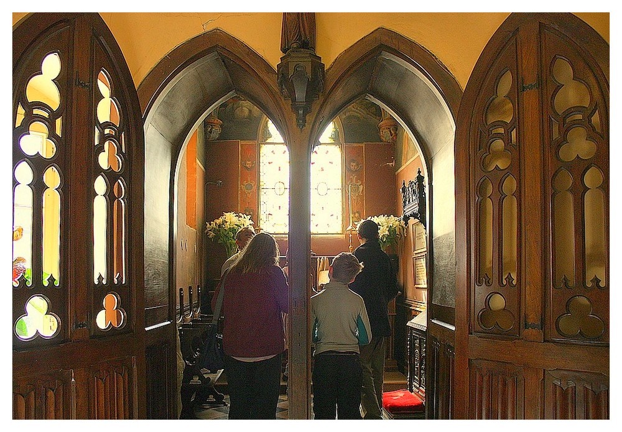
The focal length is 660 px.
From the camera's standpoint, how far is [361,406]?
5410mm

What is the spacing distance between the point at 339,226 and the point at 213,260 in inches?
82.7

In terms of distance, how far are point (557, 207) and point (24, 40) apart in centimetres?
284

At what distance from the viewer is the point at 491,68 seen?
3.72 metres

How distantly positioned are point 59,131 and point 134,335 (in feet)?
3.91

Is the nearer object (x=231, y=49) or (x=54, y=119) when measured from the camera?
(x=54, y=119)

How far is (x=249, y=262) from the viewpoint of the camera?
3.87 meters

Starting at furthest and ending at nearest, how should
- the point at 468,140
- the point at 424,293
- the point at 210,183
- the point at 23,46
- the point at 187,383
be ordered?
the point at 210,183, the point at 424,293, the point at 187,383, the point at 468,140, the point at 23,46

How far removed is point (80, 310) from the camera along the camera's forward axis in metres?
3.31

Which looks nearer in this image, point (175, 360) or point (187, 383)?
point (175, 360)

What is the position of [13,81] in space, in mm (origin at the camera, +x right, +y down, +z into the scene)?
(-1428, -648, 3162)

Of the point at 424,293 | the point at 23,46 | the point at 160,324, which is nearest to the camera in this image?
the point at 23,46

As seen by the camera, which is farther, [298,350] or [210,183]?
[210,183]

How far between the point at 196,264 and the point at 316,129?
5575mm

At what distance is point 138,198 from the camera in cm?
380

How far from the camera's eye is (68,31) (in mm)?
3365

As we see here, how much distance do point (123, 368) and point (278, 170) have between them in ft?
24.2

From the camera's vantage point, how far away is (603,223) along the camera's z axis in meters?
3.36

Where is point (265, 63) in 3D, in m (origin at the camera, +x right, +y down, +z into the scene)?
(-0.28, -0.92, 3.97)

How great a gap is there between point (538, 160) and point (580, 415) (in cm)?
132

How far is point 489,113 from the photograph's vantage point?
3814 mm

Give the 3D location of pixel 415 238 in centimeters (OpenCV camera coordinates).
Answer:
(136, 30, 861)

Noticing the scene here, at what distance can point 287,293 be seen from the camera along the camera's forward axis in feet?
12.6
